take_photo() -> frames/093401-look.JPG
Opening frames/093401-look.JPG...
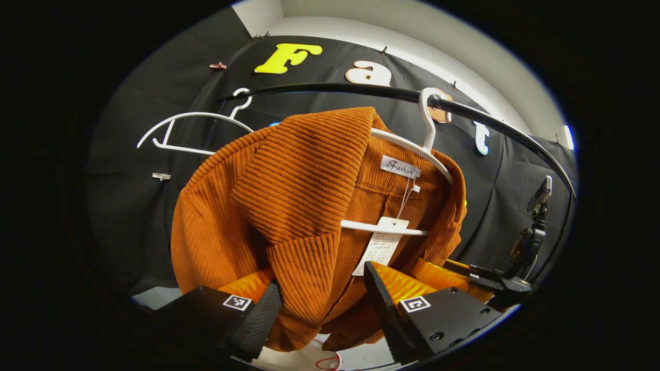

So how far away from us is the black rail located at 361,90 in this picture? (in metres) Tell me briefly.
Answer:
The depth is 0.170 m.
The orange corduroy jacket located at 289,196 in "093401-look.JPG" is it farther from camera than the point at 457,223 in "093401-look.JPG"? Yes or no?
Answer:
no
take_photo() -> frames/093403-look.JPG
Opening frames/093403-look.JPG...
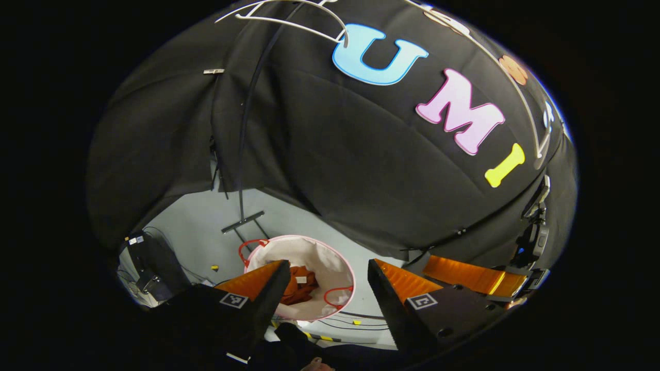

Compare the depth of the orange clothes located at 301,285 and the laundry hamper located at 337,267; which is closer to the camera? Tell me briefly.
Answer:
Looks like the laundry hamper.
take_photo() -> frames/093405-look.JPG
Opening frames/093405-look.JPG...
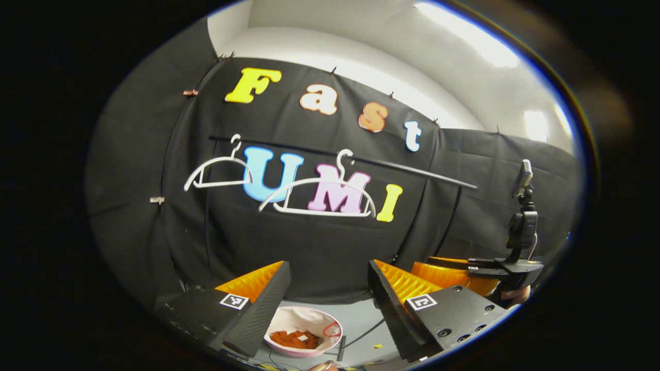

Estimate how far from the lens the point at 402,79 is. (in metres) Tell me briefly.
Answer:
That's 1.247 m.
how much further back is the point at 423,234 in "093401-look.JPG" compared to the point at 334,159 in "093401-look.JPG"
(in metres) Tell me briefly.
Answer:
Around 0.079 m, I think.
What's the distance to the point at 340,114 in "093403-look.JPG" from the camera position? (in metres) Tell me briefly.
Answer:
That's 0.562 m.
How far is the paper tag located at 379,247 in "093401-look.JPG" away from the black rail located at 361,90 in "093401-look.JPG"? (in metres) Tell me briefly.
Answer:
Estimated: 0.214 m.
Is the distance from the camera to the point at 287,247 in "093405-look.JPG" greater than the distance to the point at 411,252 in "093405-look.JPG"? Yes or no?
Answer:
no
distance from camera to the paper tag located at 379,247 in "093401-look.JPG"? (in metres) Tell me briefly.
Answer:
Close to 0.165 m.
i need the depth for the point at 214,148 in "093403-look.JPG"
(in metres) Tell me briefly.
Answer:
It's roughly 0.803 m from the lens.
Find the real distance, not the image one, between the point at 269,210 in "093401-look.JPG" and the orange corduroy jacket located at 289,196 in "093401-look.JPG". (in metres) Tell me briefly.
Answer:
About 0.015 m apart.
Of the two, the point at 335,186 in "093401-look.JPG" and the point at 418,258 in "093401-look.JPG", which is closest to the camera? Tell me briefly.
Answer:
I'd say the point at 335,186 in "093401-look.JPG".
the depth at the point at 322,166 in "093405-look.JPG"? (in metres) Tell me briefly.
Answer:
0.904 m, roughly.
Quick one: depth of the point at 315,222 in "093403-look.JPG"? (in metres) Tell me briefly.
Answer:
1.096 m, roughly.
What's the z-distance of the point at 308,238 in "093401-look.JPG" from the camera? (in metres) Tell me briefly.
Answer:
Its depth is about 0.097 m.
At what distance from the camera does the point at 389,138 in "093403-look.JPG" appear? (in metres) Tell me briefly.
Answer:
Around 0.567 m.
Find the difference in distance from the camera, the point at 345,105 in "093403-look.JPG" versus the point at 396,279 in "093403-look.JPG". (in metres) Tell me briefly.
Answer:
About 0.432 m.
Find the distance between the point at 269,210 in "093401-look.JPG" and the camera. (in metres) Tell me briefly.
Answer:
Roughly 0.091 m from the viewpoint.
